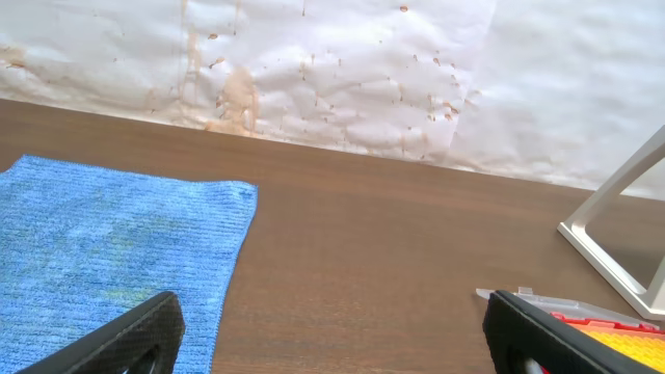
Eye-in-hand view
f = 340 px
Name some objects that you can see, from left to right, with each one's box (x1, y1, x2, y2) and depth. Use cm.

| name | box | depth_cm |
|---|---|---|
| blue towel | [0, 156, 258, 373] | 31.8 |
| clear plastic lid | [476, 287, 660, 330] | 35.9 |
| white metal stand | [558, 127, 665, 320] | 37.5 |

